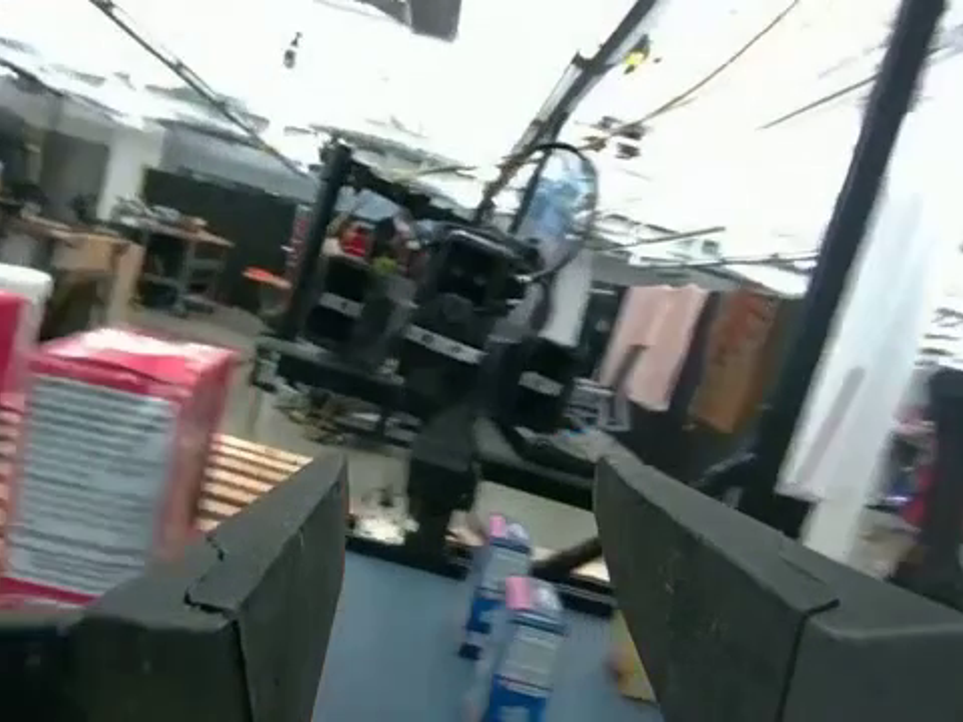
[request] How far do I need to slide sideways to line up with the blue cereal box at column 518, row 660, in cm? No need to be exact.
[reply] I'd say 6 cm to the right.
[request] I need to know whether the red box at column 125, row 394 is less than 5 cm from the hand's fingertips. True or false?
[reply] False.
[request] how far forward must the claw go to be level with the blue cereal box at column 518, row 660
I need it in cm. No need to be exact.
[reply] About 27 cm.
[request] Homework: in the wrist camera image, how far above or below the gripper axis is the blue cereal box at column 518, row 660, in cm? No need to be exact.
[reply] Target offset 30 cm down.
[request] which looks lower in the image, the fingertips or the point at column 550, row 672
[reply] In the image, the point at column 550, row 672 appears lower than the fingertips.
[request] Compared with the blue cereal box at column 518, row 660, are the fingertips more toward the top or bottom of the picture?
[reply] The fingertips are nearer the top of the picture than the blue cereal box at column 518, row 660.
